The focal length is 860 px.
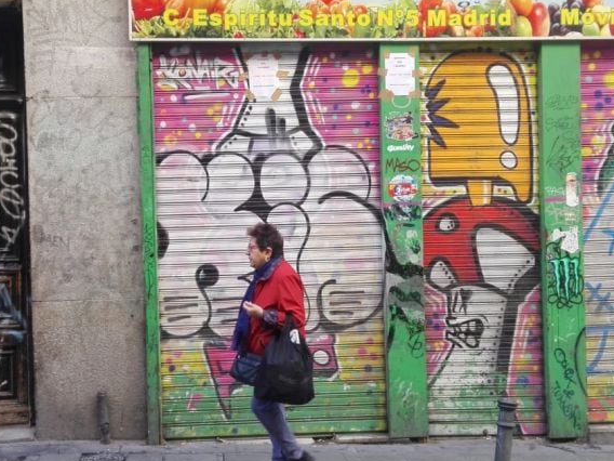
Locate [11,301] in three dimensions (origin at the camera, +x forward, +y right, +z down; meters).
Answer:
(7.63, -2.65, 0.64)

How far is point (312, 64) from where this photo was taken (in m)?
7.38

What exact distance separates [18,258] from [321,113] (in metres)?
3.00

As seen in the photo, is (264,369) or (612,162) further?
(612,162)

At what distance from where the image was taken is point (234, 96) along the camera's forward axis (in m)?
7.31

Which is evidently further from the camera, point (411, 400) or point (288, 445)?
point (411, 400)

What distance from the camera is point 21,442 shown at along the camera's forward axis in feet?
23.7

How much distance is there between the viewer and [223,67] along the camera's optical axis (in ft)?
23.9

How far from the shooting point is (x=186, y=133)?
23.9 ft

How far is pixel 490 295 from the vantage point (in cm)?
764

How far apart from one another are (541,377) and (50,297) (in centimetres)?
428

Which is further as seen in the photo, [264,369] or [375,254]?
[375,254]

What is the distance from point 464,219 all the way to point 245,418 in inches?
100

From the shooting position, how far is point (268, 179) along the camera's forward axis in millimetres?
7382

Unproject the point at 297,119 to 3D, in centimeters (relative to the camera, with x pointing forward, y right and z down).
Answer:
(739, -8, -95)

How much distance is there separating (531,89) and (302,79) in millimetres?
2000

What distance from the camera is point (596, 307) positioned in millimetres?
7718

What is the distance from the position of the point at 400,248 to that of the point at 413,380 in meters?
1.13

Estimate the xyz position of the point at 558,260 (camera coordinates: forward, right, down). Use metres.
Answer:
(7.58, 2.16, 0.25)

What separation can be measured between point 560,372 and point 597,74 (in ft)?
8.57

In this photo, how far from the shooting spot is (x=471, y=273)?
25.0ft
